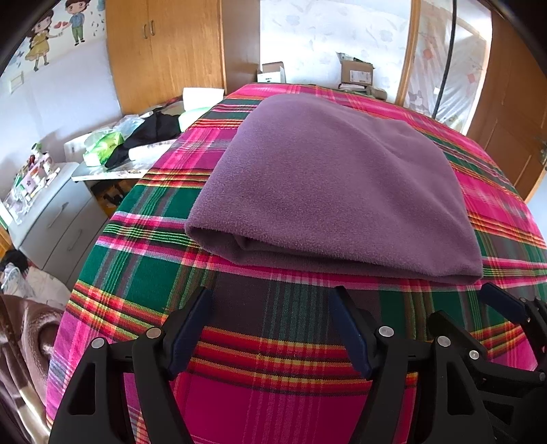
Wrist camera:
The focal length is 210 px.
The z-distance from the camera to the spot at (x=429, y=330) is 10 cm.
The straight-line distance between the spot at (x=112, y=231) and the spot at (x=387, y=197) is 22 cm.
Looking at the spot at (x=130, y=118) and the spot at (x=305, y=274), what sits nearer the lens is the spot at (x=305, y=274).
